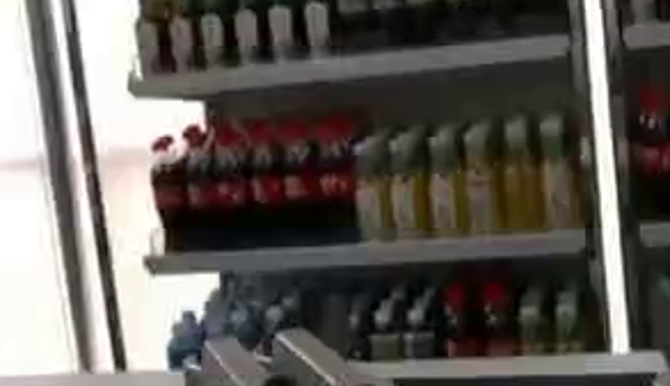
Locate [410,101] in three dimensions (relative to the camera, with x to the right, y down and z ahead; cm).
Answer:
(17.8, -21.2, 175.0)

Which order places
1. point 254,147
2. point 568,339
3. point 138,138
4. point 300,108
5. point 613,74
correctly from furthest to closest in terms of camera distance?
1. point 138,138
2. point 300,108
3. point 254,147
4. point 568,339
5. point 613,74

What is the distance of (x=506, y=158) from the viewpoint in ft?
4.52

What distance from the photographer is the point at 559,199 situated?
4.400 ft

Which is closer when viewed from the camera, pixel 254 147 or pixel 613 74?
pixel 613 74

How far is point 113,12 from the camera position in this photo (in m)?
2.31

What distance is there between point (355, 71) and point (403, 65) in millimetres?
94

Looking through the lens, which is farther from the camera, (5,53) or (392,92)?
(5,53)

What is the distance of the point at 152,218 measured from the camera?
2.36 meters

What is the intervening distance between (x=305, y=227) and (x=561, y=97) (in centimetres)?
63.6

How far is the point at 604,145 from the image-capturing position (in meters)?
1.18

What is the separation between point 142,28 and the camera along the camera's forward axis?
5.321 ft

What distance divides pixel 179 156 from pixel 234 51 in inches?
9.47

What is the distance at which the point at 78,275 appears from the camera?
8.052 feet

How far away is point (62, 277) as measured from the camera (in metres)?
2.51

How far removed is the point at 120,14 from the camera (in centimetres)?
230.2

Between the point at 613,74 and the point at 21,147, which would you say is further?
the point at 21,147

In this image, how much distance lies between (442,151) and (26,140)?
157.0cm

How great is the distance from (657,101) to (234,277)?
3.538 feet

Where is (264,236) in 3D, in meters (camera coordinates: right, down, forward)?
(-0.133, 0.085, 1.576)

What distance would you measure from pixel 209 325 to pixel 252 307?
93 millimetres

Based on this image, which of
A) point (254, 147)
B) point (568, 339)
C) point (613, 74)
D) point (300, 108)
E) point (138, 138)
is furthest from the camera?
point (138, 138)

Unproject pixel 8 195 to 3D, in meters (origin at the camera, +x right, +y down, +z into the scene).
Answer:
(-0.987, 0.001, 2.573)
